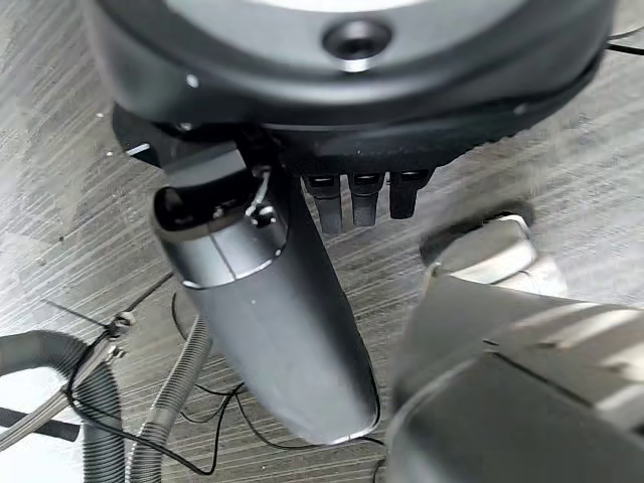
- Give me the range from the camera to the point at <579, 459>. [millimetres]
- 71mm
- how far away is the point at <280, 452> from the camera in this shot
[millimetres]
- 732mm
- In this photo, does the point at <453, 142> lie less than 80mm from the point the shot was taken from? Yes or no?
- yes
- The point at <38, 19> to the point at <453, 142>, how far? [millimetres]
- 1222mm
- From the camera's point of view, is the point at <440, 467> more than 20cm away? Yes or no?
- no
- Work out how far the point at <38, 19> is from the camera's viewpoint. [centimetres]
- 79cm
